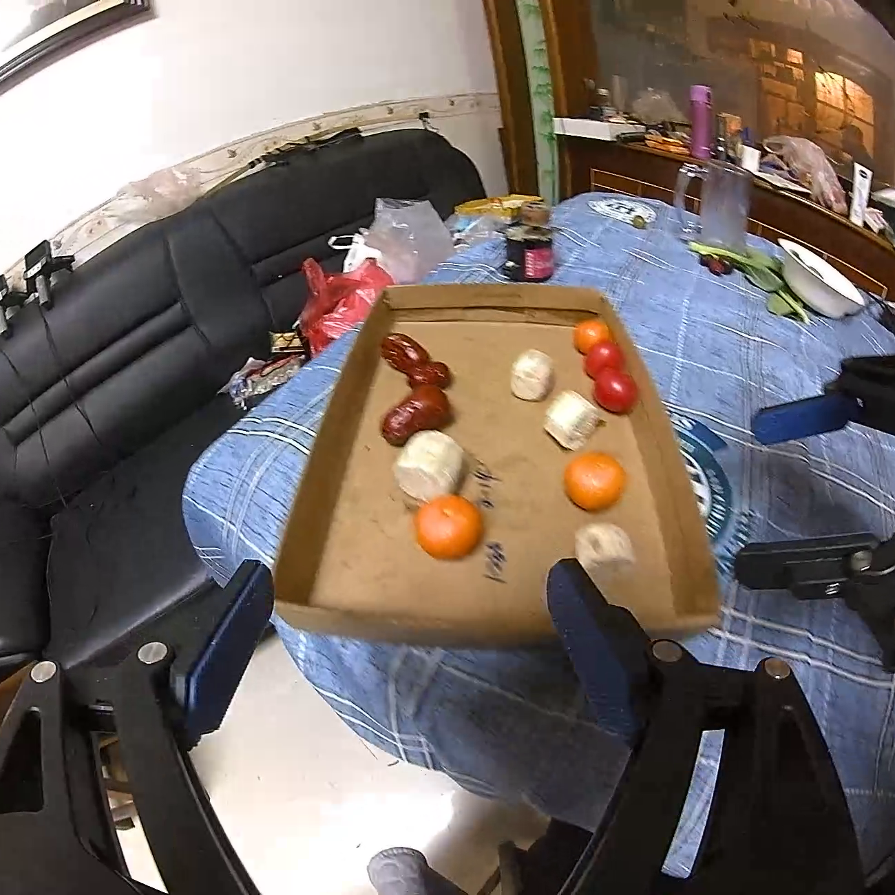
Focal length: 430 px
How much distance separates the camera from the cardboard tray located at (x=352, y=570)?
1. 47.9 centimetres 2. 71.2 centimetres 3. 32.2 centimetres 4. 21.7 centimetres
4. 21.7 centimetres
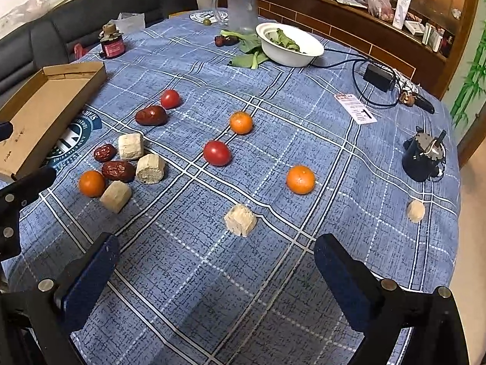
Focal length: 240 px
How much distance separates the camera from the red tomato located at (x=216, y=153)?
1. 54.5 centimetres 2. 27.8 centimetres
2. 27.8 centimetres
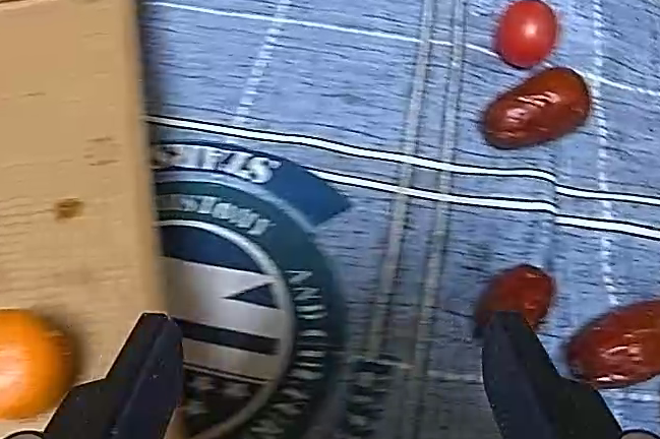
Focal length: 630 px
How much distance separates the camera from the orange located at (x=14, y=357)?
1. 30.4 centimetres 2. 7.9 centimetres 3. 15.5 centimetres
3. 15.5 centimetres
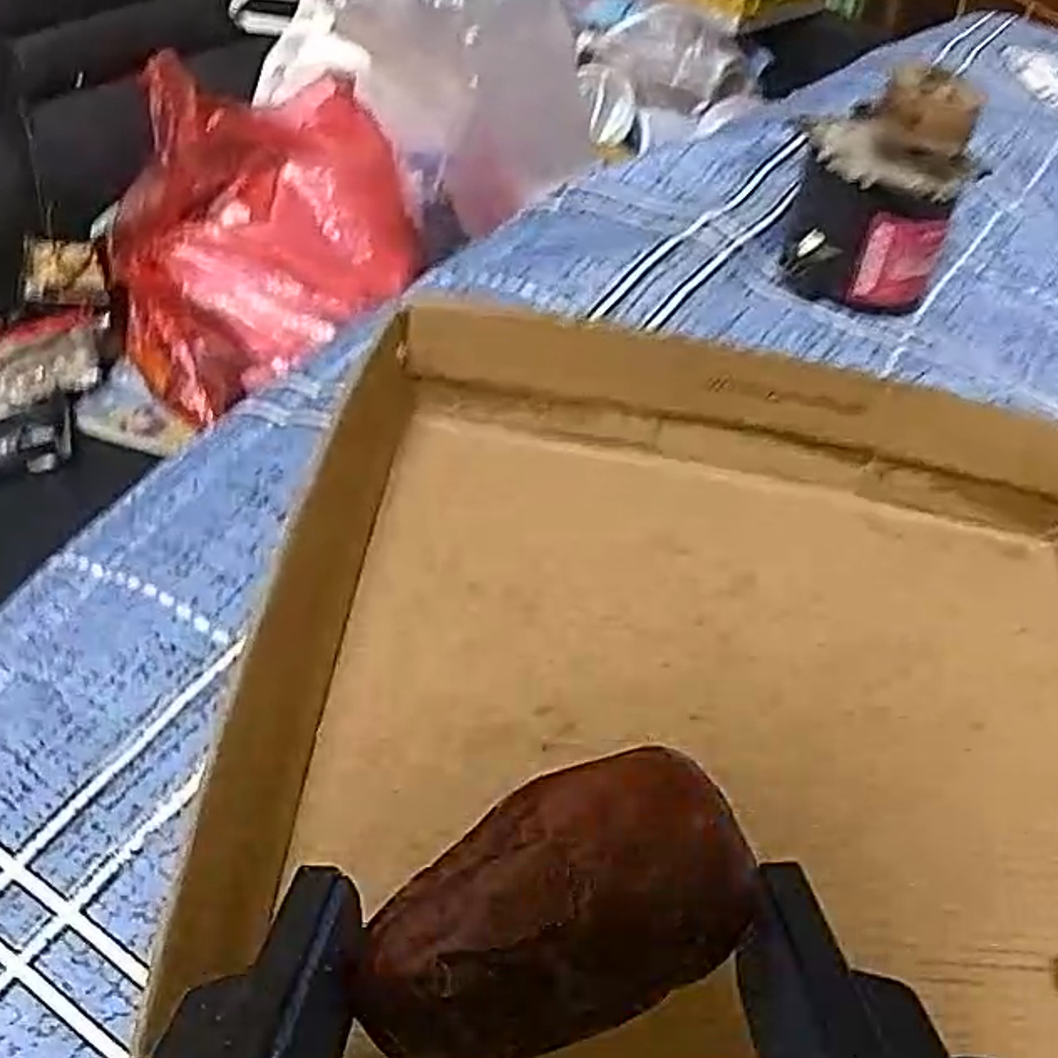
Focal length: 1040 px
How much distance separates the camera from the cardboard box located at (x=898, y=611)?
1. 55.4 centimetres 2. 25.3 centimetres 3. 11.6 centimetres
2. 25.3 centimetres
